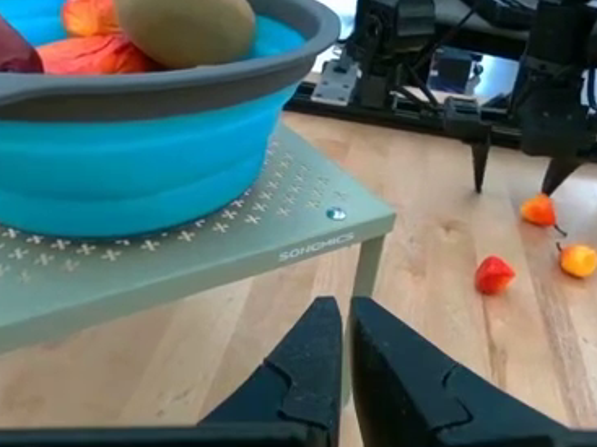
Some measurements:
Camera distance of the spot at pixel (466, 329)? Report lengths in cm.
41.0
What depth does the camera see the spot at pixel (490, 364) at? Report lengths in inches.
15.0
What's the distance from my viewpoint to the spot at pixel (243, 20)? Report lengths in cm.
25.9
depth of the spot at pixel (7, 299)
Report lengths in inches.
7.1
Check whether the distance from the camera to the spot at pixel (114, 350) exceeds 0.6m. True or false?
False.
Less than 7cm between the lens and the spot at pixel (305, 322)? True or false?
False.
